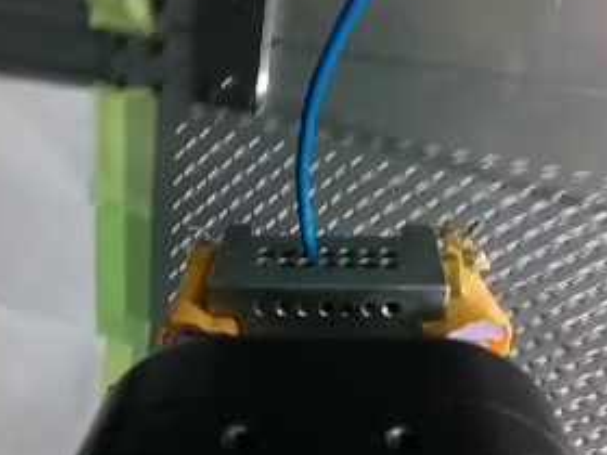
Could you check if pixel [7, 72] is closer to the camera than 100 centimeters? Write 1 for yes and 0 for no.

1

Give the depth of pixel [530, 339] relative to the camera. [cm]

47.3

What's the depth of pixel [152, 44] in this frame? [cm]

48.5

Identify the one closer to the camera: pixel [512, 87] or pixel [35, 16].

pixel [512, 87]

From where this photo was taken, how far away is pixel [579, 386]? [cm]

47.3

how far pixel [7, 72] from pixel [530, 339]
[cm]

45.6

What depth would a depth sensor at the camera report for pixel [122, 128]? [cm]

51.5

